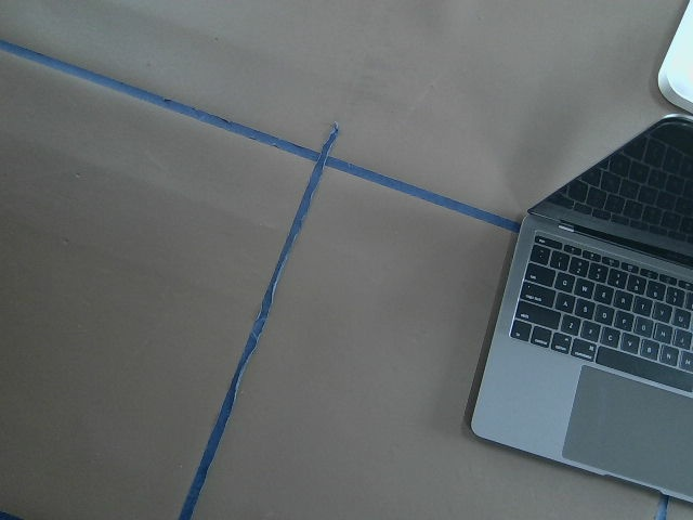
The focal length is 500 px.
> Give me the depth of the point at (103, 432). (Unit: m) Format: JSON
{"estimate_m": 0.441}
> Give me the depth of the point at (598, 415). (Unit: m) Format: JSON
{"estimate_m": 0.457}
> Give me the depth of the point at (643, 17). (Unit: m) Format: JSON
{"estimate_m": 0.531}
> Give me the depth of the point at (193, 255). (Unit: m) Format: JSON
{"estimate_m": 0.471}
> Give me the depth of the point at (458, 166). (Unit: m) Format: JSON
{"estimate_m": 0.495}
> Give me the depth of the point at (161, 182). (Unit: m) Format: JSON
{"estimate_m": 0.481}
